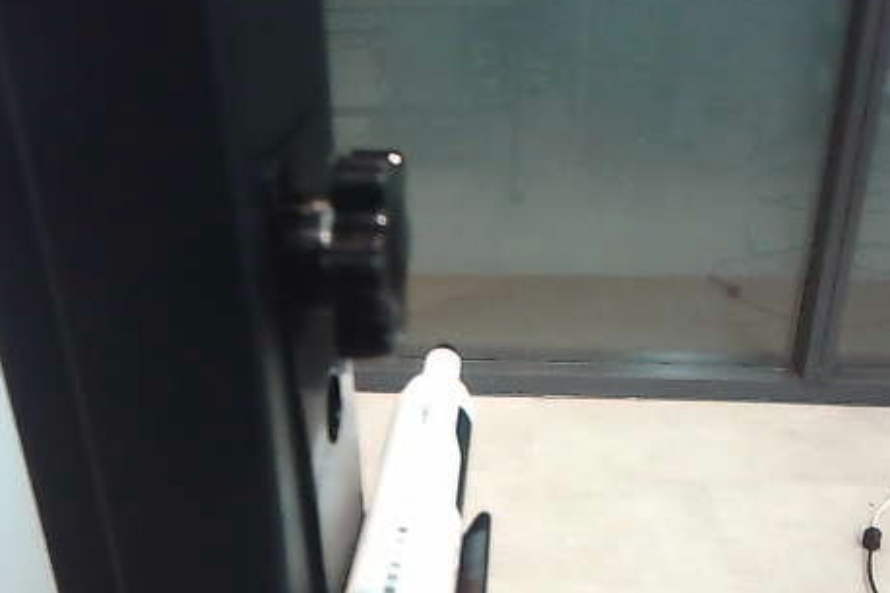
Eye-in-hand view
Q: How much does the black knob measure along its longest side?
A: 2.1 cm
